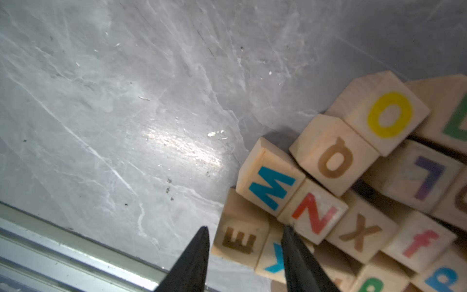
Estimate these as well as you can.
### From the camera's view, which side of the light-wood letter block at <329, 150>, right or left, is nearer to the gripper?
Left.

### Suppose the picture is shown in a mirror. Does the light-wood letter block at <329, 150> then appear on the right?
No.

